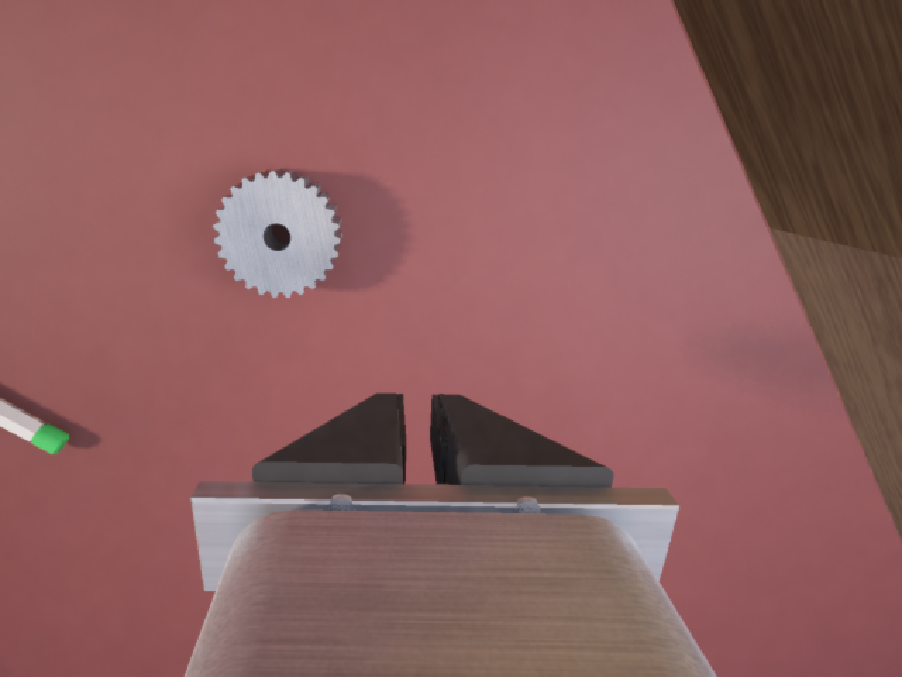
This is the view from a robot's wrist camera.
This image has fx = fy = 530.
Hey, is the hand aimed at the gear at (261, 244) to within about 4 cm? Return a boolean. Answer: false
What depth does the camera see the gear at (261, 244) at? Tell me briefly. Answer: About 20.0 cm from the camera.
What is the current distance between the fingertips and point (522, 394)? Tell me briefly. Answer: About 11.2 cm.
